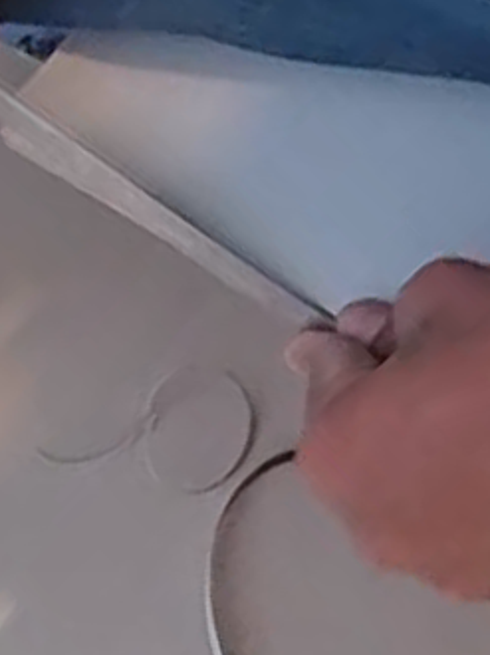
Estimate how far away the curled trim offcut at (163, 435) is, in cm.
73.9
